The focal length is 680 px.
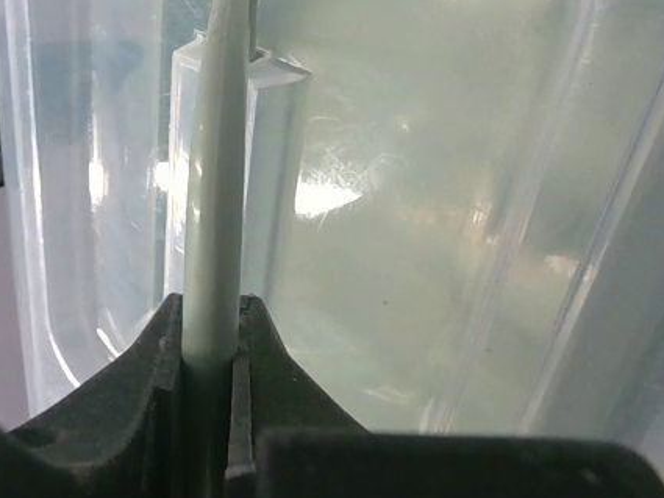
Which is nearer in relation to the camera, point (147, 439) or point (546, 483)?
point (546, 483)

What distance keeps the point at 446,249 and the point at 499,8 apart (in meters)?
0.10

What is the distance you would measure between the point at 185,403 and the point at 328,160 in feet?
0.67

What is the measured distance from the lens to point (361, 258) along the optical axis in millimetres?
297

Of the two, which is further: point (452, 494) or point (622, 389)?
point (622, 389)

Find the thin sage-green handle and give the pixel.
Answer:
(222, 158)

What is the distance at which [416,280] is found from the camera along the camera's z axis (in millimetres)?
303

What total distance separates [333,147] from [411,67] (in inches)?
1.71

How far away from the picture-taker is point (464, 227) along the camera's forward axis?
0.29 m

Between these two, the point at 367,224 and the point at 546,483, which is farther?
the point at 367,224

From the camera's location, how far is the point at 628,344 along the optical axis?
1.072 feet

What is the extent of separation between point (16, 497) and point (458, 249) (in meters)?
0.27

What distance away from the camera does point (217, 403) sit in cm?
8.4

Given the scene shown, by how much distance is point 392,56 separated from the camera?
265 mm

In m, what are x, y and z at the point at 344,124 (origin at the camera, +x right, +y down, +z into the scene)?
(0.004, -0.050, 0.274)

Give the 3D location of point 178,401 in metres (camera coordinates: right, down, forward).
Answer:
(-0.019, 0.019, 0.083)

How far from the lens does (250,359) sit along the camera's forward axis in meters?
0.10

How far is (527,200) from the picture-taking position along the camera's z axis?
0.29 meters
